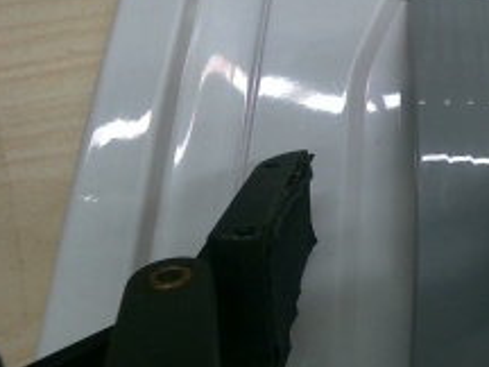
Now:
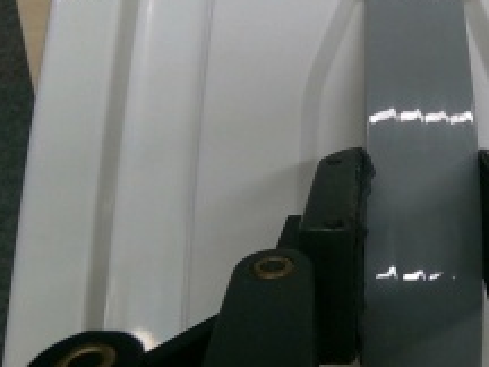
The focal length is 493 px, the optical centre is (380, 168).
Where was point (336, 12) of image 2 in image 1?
moved
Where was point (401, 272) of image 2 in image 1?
moved
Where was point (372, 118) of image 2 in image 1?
moved
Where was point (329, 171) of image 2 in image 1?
on the gripper
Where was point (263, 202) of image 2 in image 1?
out of view
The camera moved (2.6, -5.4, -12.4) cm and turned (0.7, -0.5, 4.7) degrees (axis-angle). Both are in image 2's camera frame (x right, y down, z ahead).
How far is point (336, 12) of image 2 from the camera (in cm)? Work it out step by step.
Match in image 1: it moved, so can't triangulate
Depth ≈ 12.3 cm
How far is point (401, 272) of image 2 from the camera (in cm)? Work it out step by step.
Match in image 1: it moved, so can't triangulate
Depth ≈ 9.5 cm
